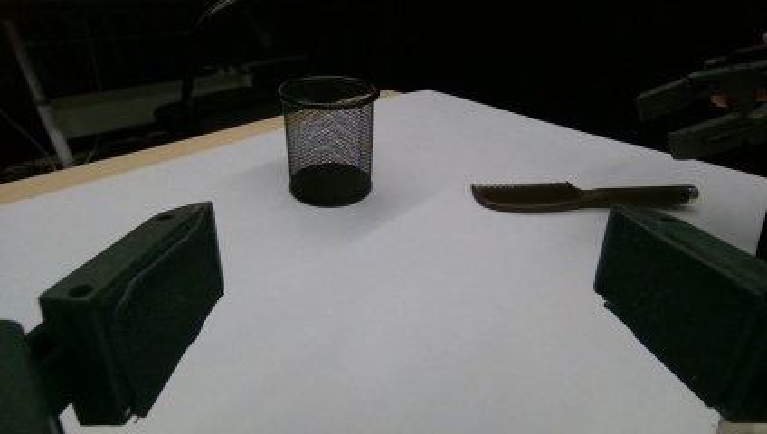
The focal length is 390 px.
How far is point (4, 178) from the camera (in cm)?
150.5
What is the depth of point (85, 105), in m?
1.394
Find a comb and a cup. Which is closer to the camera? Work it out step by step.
Comb: pixel (581, 192), depth ≈ 39.2 cm
Cup: pixel (328, 138), depth ≈ 33.3 cm
Depths: 33.3 < 39.2
Answer: cup
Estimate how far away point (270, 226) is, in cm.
33.9
